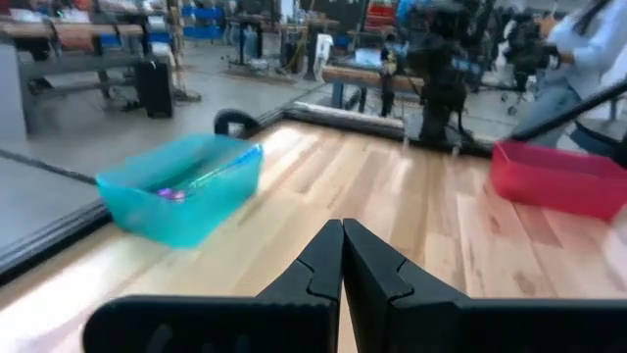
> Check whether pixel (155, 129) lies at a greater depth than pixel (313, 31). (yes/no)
no
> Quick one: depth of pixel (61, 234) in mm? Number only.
336
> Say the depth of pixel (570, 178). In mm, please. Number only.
474
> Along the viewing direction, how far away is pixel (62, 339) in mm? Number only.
244
